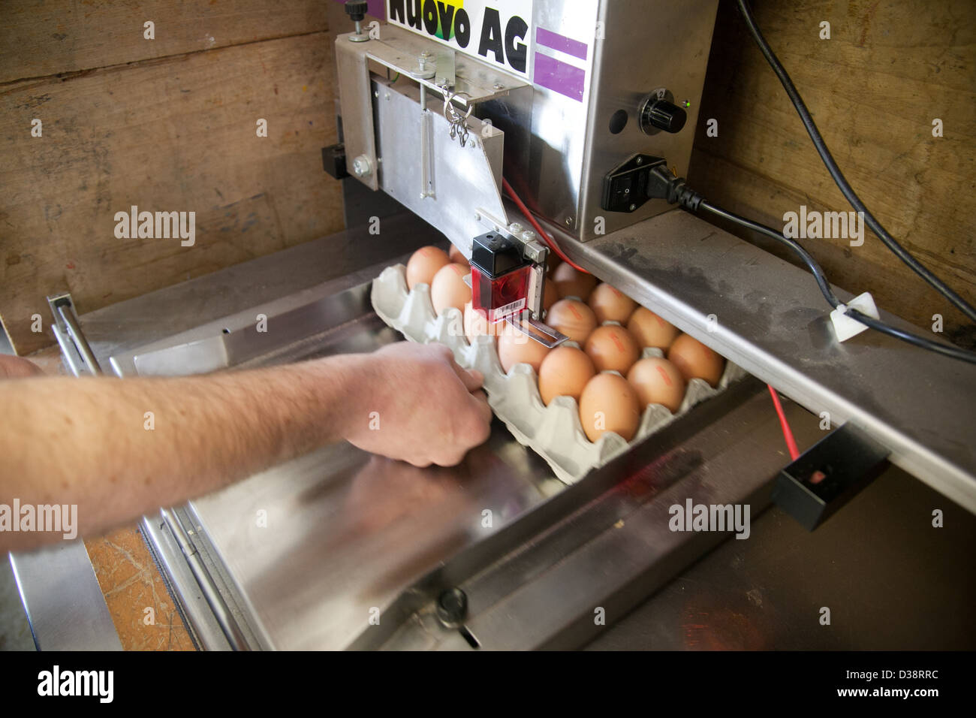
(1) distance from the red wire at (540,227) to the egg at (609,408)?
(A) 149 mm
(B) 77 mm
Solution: A
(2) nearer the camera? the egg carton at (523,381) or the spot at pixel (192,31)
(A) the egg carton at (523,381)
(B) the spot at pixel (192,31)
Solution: A
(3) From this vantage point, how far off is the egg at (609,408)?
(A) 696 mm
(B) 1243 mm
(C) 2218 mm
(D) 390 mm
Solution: A
